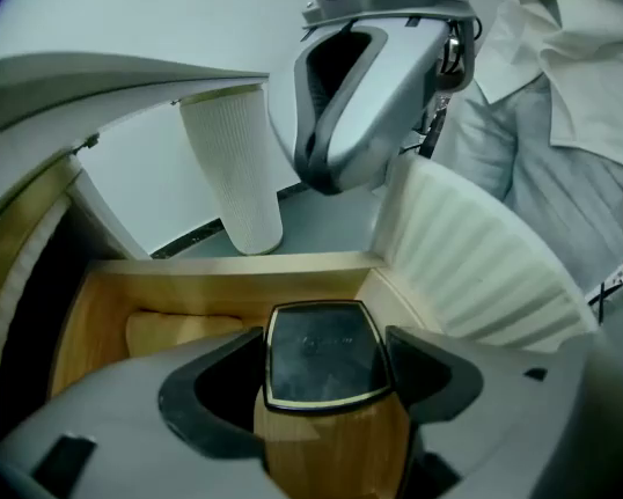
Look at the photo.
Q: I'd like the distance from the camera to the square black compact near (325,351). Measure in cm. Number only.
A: 9.7
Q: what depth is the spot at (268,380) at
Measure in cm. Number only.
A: 8.4
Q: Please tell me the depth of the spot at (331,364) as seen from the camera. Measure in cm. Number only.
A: 9.1
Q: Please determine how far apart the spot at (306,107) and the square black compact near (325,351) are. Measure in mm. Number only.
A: 128
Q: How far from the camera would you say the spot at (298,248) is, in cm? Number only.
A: 95.1
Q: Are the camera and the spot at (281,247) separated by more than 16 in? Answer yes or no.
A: Yes
